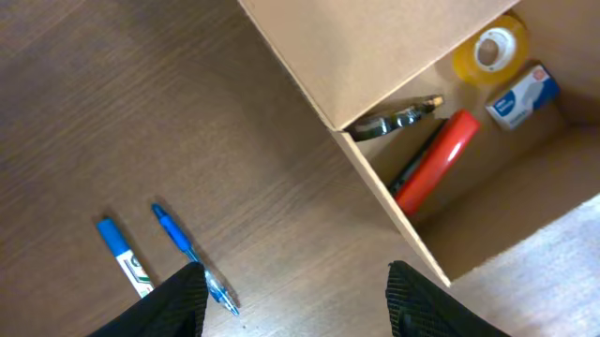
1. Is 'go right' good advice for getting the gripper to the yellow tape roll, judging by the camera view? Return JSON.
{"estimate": "yes"}
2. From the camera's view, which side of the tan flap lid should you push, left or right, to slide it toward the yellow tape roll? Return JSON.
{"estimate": "left"}
